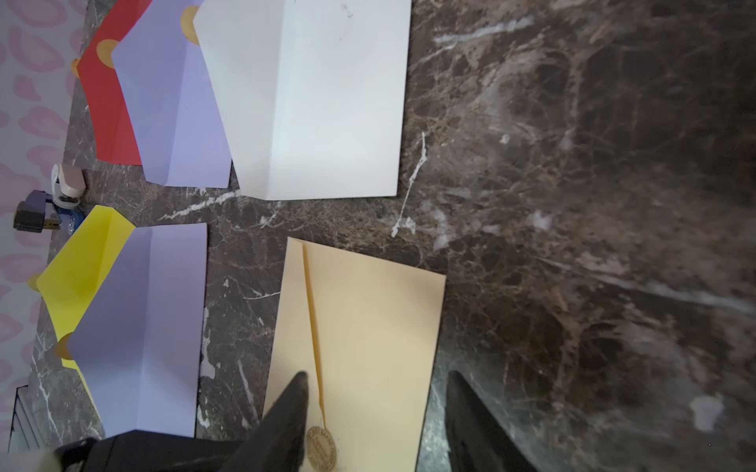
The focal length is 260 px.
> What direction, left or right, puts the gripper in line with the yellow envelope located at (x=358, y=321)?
Left.
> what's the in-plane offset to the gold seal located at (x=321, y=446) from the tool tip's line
Left by 3.3 cm; down by 8.8 cm.
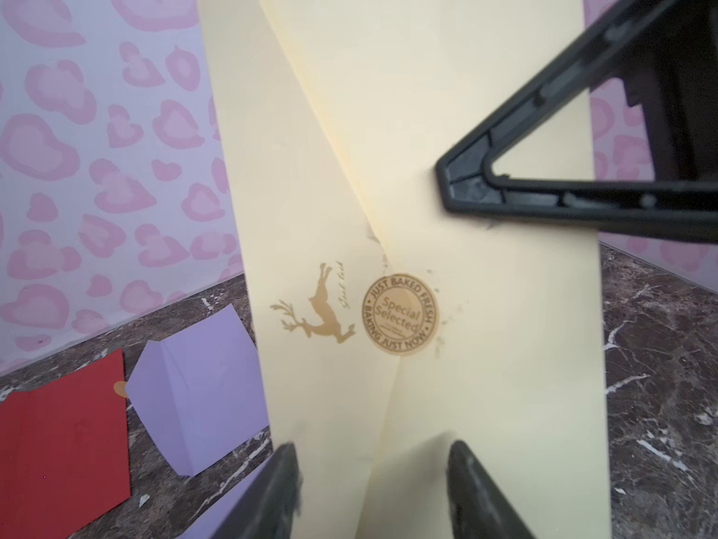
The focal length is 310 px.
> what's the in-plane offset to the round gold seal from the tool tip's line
Right by 0.9 cm; up by 3.4 cm.
